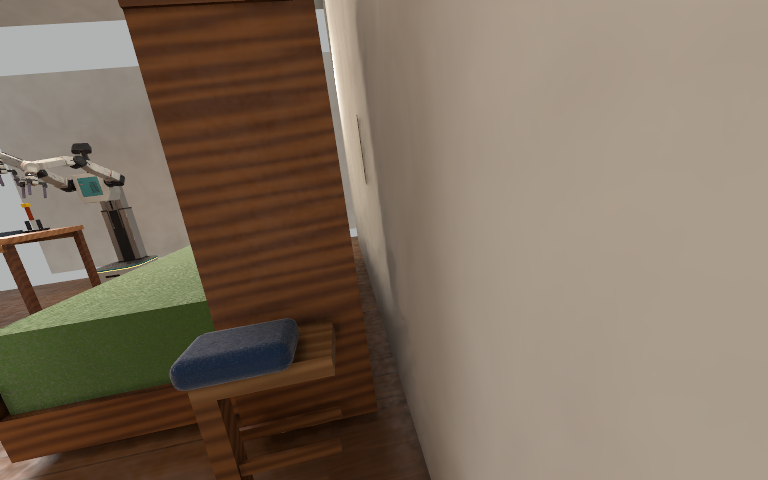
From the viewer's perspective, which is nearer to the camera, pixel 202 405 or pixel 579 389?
pixel 579 389

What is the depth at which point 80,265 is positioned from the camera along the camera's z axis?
180.16 inches

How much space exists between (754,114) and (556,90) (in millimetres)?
88

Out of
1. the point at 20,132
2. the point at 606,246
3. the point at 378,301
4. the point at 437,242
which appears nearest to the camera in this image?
the point at 606,246

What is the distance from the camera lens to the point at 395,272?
35.11 inches

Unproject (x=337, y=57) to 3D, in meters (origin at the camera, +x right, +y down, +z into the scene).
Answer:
(-0.345, -1.355, 2.115)

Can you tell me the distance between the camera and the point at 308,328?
902 mm

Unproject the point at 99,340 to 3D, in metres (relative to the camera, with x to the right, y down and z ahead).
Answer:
(-1.004, 0.355, 1.005)

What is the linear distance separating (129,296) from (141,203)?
442.2 cm

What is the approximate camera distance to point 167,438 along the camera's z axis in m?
1.100

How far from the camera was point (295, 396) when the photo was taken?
978mm

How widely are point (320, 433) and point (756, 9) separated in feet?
4.172

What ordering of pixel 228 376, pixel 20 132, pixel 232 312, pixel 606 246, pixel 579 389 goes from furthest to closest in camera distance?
pixel 20 132 → pixel 232 312 → pixel 228 376 → pixel 579 389 → pixel 606 246

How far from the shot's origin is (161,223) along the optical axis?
463.0cm

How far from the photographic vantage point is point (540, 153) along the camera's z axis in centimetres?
18.1

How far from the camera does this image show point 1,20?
2.816m

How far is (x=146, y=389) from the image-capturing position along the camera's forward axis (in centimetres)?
105.7

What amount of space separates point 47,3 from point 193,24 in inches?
145.93

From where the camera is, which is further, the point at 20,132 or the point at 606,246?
the point at 20,132

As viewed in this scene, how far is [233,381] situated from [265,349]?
0.467 ft

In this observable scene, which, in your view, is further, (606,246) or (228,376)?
(228,376)

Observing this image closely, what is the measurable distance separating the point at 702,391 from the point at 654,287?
0.136 ft

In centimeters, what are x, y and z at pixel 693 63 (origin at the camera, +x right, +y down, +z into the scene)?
(10.8, -6.2, 10.0)
